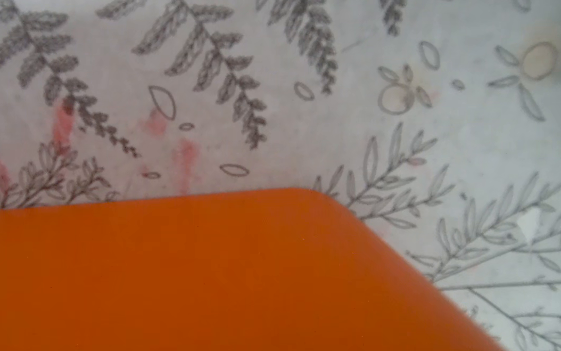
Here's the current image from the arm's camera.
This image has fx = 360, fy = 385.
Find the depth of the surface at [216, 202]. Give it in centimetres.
8.1cm

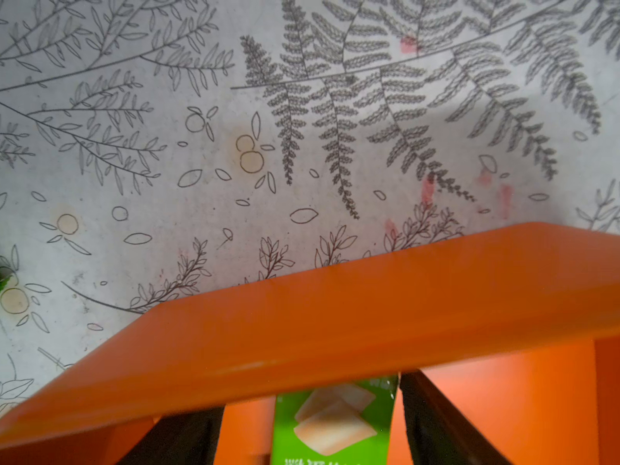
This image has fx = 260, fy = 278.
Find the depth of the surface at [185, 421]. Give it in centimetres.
6.9cm

